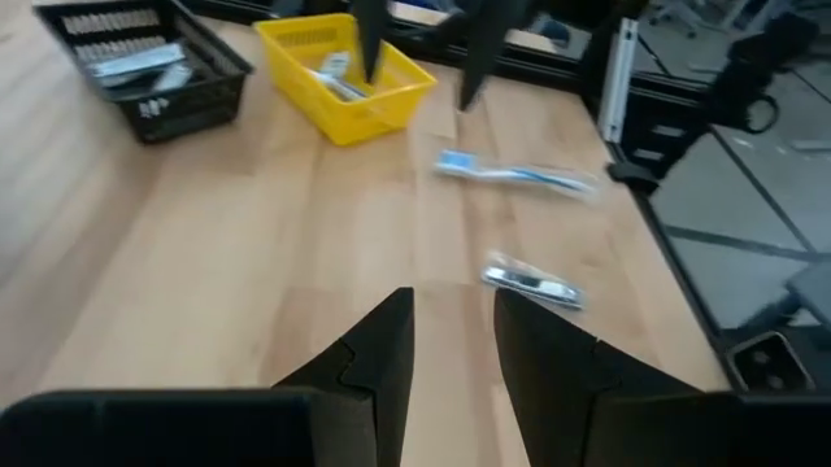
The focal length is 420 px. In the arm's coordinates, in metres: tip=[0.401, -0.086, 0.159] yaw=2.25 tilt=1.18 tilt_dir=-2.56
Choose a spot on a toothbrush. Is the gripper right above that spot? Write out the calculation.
Toothbrush: at (514, 174)
Where the gripper would land: below the picture
Offset right in the picture ≈ 0.115 m
Offset up in the picture ≈ 0.277 m
Picture right, in the arm's axes = (cos(yaw), sin(yaw)) = (cos(2.25), sin(2.25)) = (-0.628, 0.778)
Picture up, in the arm's axes = (-sin(yaw), cos(yaw)) = (-0.778, -0.628)
Move = offset right × picture right + offset up × picture up = 0.115 × (-0.628, 0.778) + 0.277 × (-0.778, -0.628) = (-0.288, -0.084) m
Target = tip + move = (0.401, -0.086) + (-0.288, -0.084) = (0.113, -0.170) m
Distance to move = √((-0.288)² + (-0.084)²) = 0.300 m
Lined up (within 0.02 m)? 0.300 ≥ 0.02, so no
